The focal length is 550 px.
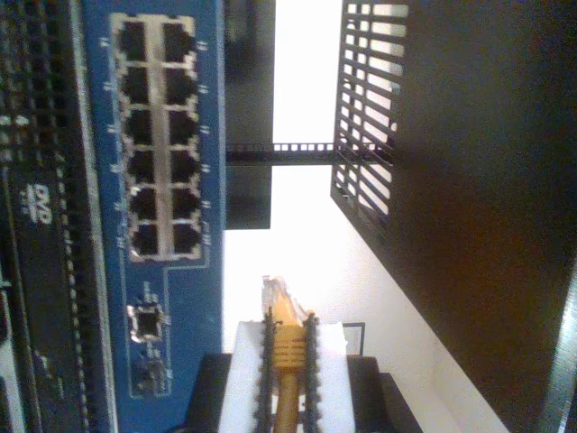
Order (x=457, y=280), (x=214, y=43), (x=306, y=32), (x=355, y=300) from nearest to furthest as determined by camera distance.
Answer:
(x=214, y=43)
(x=457, y=280)
(x=306, y=32)
(x=355, y=300)

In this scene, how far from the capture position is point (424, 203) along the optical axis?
1.288ft

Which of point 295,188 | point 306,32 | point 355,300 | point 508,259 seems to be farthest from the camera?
point 355,300

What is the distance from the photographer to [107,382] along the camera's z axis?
214 mm

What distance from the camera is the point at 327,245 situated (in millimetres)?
2850

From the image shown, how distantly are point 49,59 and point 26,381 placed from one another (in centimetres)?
11.6

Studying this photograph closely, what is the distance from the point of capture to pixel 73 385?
0.681ft

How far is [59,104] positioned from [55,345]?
87 mm

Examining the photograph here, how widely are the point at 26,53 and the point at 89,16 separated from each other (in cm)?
2.3

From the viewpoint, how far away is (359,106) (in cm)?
54.2

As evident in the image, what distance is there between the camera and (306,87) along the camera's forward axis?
4.068 ft

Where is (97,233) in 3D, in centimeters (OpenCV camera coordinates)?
(-7.0, 0.7, 19.5)

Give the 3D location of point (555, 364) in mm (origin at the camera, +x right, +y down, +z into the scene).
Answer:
(121, 70, 256)

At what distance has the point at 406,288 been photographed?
0.427m

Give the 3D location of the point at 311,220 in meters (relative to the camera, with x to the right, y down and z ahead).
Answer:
(0.082, 0.029, 2.778)

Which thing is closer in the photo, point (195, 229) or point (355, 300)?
point (195, 229)

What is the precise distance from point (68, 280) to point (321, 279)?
2753 millimetres

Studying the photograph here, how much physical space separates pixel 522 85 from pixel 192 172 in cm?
17.5

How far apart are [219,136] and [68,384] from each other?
109mm

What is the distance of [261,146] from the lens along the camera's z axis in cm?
97.9

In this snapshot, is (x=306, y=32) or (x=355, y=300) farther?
(x=355, y=300)

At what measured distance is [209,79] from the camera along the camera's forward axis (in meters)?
0.191

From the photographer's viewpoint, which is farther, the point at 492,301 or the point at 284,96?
the point at 284,96
